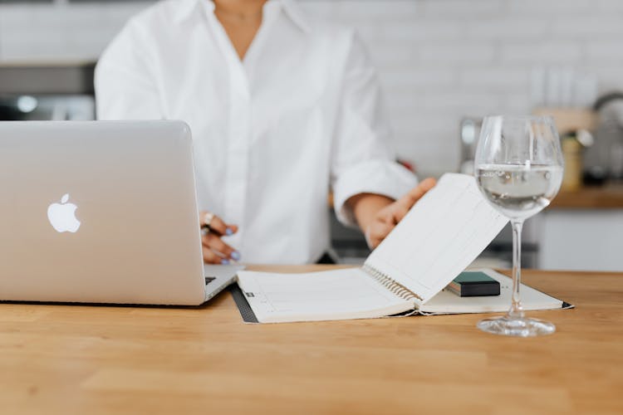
[INFO] farther from camera (the wine glass vs the lined paper at (439,236)): the lined paper
[INFO] farther from camera (the shirt cuff vs the spiral notebook): the shirt cuff
[INFO] farther from camera (the shirt sleeve at (363,139) vs the notebook page at (317,296)): the shirt sleeve
[INFO] sensor-to-point at (309,241) distance: 1.72 metres
[INFO] Distance (the wine glass at (517,193), the spiral notebook at (399,268)): 0.23 metres
